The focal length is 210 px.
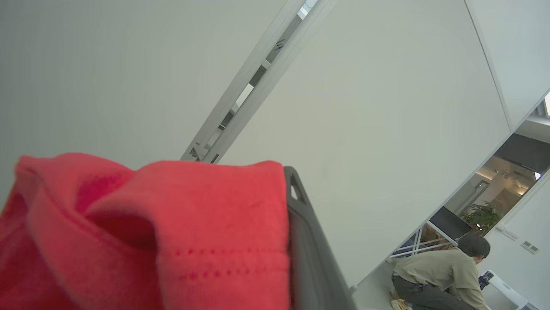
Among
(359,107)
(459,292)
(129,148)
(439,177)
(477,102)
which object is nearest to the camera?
(129,148)

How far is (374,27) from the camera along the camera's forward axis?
0.496 m

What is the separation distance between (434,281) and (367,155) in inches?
52.82

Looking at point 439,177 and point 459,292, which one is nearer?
point 439,177

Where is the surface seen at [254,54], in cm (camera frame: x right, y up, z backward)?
(-4.9, 26.4, -47.1)

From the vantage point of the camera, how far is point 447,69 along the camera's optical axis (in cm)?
61.3

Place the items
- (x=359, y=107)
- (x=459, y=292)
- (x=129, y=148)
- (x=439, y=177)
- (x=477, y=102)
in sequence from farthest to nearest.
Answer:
(x=459, y=292) > (x=439, y=177) > (x=477, y=102) > (x=359, y=107) > (x=129, y=148)

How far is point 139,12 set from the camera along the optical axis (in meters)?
0.383

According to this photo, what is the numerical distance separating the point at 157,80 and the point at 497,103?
1.124 metres

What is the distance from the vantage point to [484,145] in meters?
0.836

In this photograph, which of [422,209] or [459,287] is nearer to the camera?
[422,209]

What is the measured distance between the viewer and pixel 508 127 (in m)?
0.830

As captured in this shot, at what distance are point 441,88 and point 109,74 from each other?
2.940 feet

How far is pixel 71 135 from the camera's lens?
44.0cm

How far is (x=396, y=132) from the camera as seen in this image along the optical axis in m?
0.672

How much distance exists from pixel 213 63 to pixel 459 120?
84.4cm

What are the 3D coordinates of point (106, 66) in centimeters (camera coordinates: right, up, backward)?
(-34.3, 21.2, -40.7)

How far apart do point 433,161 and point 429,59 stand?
1.264 ft

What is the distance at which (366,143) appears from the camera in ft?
2.167

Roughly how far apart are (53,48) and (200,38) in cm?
27.8

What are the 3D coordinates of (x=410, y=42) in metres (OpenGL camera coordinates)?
(0.357, 0.341, -0.540)

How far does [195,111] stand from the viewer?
0.494 m

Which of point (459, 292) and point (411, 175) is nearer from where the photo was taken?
point (411, 175)
